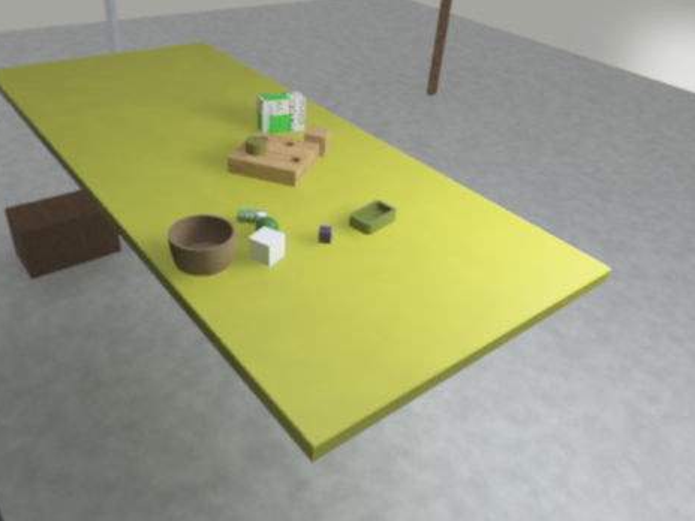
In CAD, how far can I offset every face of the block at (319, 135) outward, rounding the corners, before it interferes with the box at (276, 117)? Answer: approximately 8 cm
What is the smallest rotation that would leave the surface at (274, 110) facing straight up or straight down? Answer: approximately 90 deg
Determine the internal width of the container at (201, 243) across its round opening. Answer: approximately 10 cm
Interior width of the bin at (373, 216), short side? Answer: approximately 4 cm
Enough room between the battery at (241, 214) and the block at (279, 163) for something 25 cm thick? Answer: nope
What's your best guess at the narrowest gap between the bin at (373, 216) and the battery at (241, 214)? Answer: approximately 15 cm
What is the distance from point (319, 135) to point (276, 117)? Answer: approximately 15 cm
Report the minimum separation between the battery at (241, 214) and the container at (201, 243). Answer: approximately 7 cm
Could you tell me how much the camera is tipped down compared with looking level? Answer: approximately 35 deg
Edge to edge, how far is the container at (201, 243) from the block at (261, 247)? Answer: approximately 2 cm
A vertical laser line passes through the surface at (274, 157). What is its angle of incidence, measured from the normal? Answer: approximately 1 deg
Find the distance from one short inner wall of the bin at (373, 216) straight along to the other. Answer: approximately 7 cm
